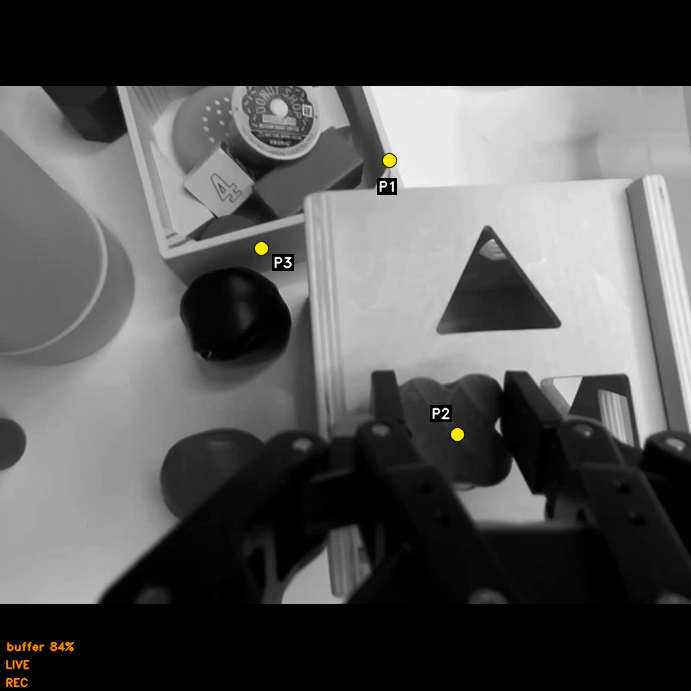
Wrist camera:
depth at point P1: 28.8 cm
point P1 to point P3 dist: 8.5 cm
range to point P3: 29.6 cm
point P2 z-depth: 16.2 cm
